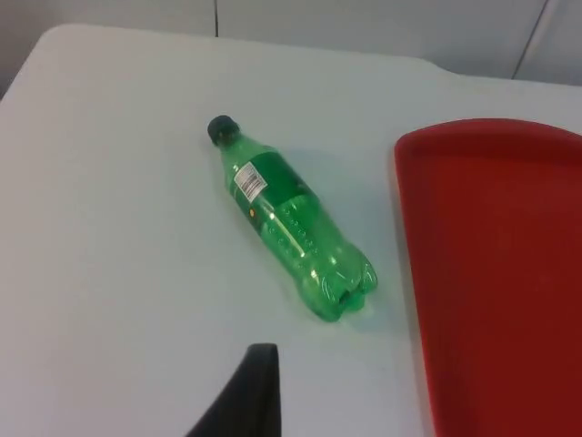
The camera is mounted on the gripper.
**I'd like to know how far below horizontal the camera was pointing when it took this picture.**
49°

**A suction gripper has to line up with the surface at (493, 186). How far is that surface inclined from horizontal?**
0°

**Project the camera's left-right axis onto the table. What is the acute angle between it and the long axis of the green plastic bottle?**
57°

